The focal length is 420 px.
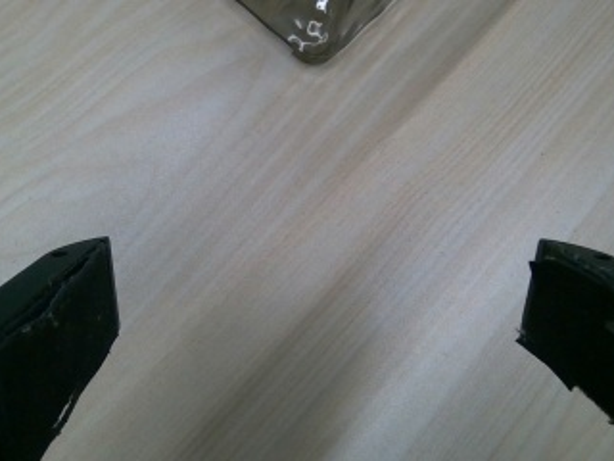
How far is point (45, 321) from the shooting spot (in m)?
0.064

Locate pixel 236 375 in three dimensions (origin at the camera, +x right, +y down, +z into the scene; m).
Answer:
(-0.023, 0.047, 0.134)

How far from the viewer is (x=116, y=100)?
0.149m

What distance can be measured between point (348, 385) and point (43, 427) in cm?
9.5

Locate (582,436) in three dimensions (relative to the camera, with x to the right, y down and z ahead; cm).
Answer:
(9.3, 7.0, 14.6)

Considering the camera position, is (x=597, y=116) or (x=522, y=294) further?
(x=597, y=116)

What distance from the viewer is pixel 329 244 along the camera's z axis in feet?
0.485

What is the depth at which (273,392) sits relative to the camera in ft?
0.442

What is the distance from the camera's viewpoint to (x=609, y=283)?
0.212 feet

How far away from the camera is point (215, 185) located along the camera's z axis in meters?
0.147

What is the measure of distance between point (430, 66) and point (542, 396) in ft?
0.423

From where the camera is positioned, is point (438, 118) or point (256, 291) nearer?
point (256, 291)

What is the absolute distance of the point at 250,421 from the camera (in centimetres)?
13.2

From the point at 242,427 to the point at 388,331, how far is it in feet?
0.188

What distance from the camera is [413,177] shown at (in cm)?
15.8

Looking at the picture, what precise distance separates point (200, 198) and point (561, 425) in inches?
5.75

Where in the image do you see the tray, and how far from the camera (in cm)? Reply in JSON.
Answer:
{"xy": [317, 29], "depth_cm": 15.4}

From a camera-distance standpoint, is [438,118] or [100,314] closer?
[100,314]
